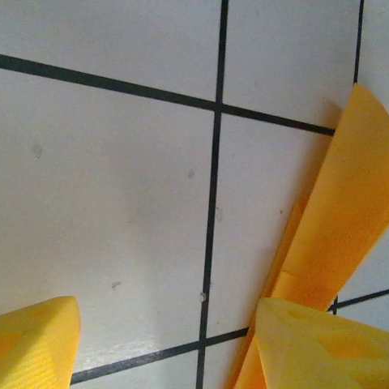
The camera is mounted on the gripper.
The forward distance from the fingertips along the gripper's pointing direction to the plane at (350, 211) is 9.1 cm.
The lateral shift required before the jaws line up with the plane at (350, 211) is 10.6 cm right.
